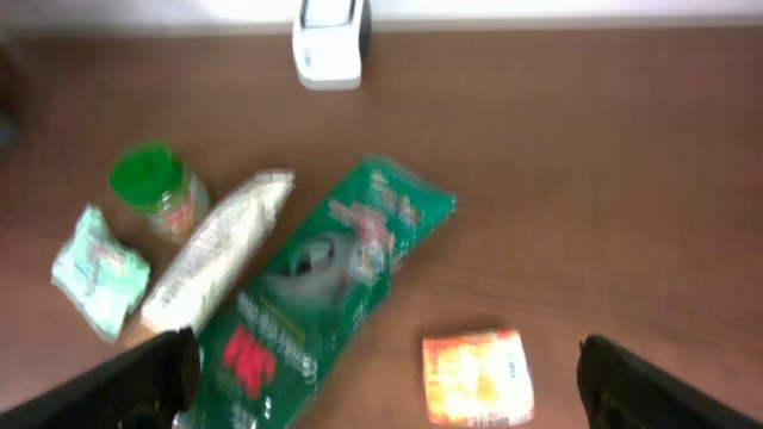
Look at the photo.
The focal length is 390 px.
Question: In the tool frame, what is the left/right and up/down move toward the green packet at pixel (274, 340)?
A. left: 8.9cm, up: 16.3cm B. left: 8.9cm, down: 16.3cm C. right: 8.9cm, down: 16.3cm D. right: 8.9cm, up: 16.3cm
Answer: B. left: 8.9cm, down: 16.3cm

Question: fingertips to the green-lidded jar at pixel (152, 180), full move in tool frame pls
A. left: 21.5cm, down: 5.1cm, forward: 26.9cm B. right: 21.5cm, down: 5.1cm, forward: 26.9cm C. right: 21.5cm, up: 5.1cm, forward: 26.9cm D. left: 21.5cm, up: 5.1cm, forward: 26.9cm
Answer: A. left: 21.5cm, down: 5.1cm, forward: 26.9cm

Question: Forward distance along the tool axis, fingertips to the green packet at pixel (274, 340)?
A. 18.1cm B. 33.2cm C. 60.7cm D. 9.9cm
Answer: A. 18.1cm

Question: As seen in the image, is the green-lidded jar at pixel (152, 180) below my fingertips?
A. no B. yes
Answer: A. no

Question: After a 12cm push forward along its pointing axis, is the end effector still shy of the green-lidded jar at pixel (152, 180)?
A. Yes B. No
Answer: A. Yes

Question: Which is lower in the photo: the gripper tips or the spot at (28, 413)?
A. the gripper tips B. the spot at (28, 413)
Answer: B. the spot at (28, 413)

